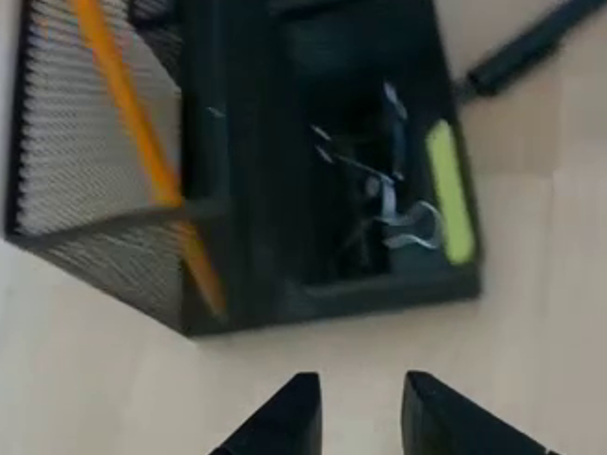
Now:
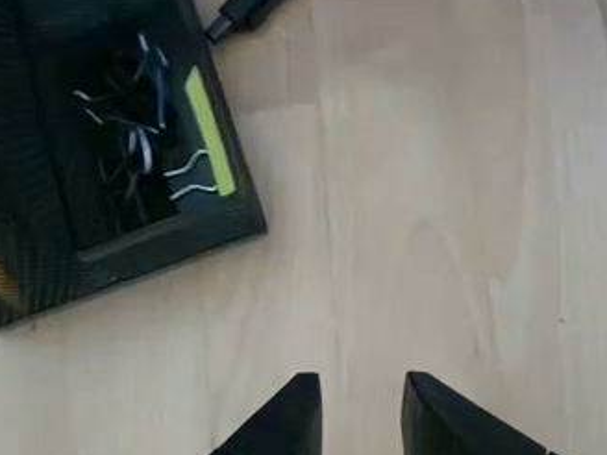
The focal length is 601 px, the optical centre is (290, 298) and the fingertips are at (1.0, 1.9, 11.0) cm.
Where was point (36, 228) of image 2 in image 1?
[256, 252]
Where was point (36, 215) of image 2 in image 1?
[259, 241]
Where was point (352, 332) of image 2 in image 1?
[554, 411]
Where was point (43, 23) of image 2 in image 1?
[300, 62]
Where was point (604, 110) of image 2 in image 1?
out of view
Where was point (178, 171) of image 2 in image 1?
[399, 220]
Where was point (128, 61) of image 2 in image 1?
[379, 109]
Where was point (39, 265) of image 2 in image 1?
[251, 285]
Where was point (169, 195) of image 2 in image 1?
[382, 240]
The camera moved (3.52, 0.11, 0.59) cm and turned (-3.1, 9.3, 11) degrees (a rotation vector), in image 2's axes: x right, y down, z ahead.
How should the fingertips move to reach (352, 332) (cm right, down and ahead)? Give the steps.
Match in image 1: (554, 411)
Lens distortion: small
Without the rotation = (554, 411) rotated by (3.1, -9.3, -11) degrees = (456, 332)
Shift in x = 456 - 352 = 104 px
Pixels from centre = 456 - 290 = 166 px
Depth = (focal length * move right - pixels from centre * move ahead) / shift = (601 * 3.52 - 166 * 0.59) / 104 = (2115.52 - 97.94) / 104 = 2017.58 / 104 = 19.4 cm
Right of the camera = (x - centre x) * depth / focal length = (352 - 290) * 19.4 / 601 = 2.0 cm
Down from the camera = (y - centre y) * depth / focal length = (332 - 298) * 19.4 / 601 = 1.1 cm
From the fingertips = (right, down, depth) - fingertips = (2.0, 1.1, 19.4) - (1.0, 1.9, 11.0) = (1.0, -0.8, 8.4) cm
Between the fingers? no
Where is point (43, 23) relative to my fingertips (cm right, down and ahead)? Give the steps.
Match in image 1: (300, 62)
Lens distortion: small
Without the rotation = (300, 62) rotated by (3.1, -9.3, -11) degrees = (151, 31)
Shift in x = 151 - 43 = 108 px
Pixels from centre = 151 - 290 = -139 px
Depth = (focal length * move right - pixels from centre * move ahead) / shift = (601 * 3.52 - (-139) * 0.59) / 108 = (2115.52 - (-82.01)) / 108 = 2197.53 / 108 = 20.3 cm
Right of the camera ≈ -8.5 cm
Down from the camera ≈ -9.5 cm
From the fingertips = (right, down, depth) - fingertips = (-8.5, -9.5, 20.3) - (1.0, 1.9, 11.0) = (-9.5, -11.4, 9.3) cm
Between the fingers? no
